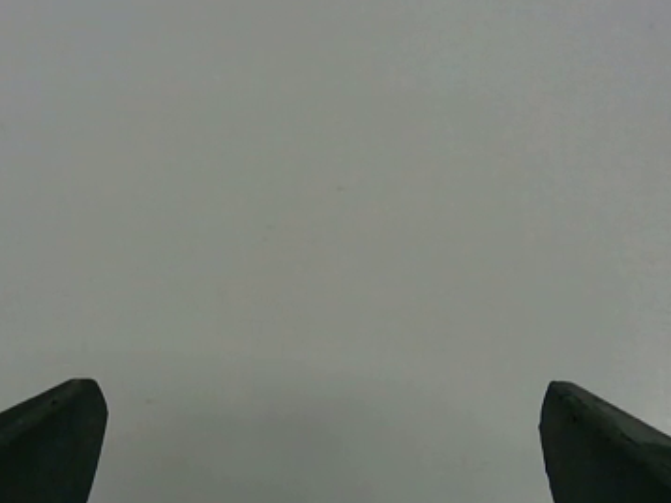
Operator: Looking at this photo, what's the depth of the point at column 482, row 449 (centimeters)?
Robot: 28.3 centimeters
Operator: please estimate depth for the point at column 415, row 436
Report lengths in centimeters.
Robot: 29.1 centimeters
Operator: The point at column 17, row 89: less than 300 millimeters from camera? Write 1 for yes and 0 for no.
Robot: 0
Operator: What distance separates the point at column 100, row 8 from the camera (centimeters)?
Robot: 39.2 centimeters
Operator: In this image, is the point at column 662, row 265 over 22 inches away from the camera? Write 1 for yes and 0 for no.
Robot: 0
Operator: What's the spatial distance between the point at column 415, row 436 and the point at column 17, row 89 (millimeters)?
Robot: 275 millimeters
